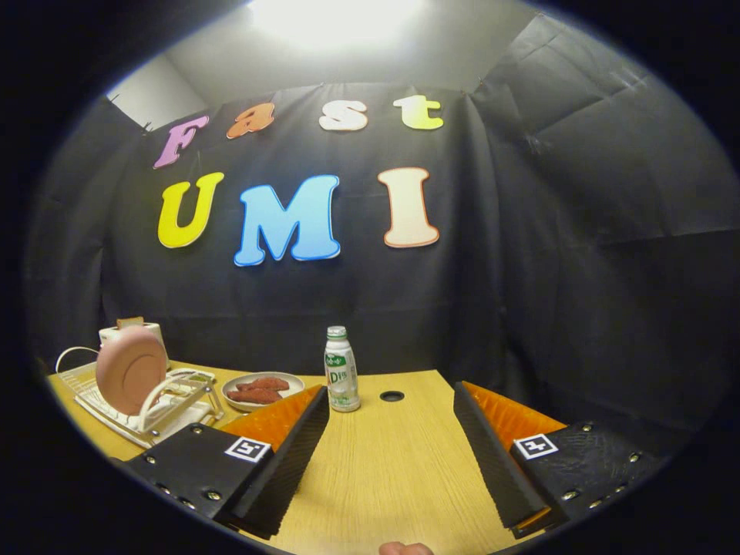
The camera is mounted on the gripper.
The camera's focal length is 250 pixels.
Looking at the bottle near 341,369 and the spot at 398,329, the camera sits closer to the bottle near 341,369.
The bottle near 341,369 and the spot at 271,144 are 33.7 inches apart.
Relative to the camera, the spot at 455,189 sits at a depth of 28.3 inches.
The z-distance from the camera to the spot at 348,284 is 27.3 inches.
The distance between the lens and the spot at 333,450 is 11.6 inches.
